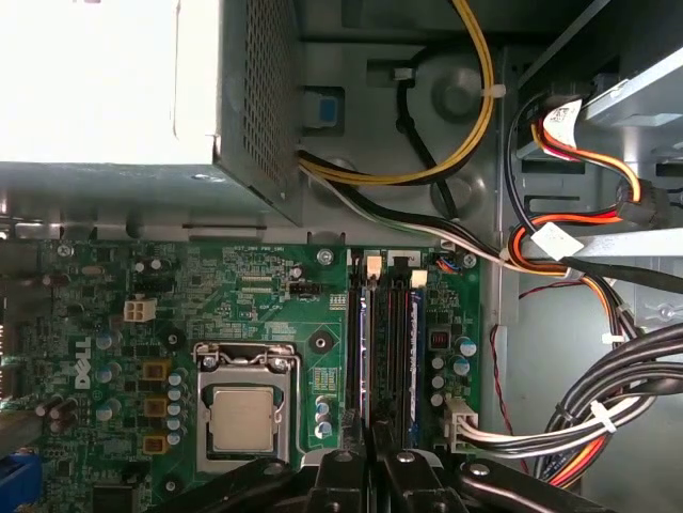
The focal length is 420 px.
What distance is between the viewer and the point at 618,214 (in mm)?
142

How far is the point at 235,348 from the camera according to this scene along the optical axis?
0.212 metres

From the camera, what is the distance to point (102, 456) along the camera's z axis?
21.3 centimetres

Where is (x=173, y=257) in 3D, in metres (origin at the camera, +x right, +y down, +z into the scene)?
(-0.084, -0.003, 0.214)

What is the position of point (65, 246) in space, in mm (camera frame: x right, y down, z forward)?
(-139, -8, 212)

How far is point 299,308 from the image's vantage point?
0.213 m

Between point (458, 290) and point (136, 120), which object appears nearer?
point (136, 120)

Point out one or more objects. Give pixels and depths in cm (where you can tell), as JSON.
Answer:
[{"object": "nearby cables", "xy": [555, 246]}, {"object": "slot bank", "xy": [384, 342], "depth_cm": 19.3}]

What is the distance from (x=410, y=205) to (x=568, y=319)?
0.349 ft

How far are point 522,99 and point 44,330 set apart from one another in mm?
268

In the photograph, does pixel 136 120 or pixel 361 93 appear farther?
pixel 361 93

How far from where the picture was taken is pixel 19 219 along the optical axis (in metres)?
0.205

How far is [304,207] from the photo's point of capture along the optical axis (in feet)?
0.730

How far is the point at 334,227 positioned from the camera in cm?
22.2

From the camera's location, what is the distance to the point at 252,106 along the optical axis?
10.1 centimetres

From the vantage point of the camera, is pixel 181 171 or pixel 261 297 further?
pixel 261 297

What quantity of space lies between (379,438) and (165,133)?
9.9 cm

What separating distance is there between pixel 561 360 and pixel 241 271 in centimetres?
17.8
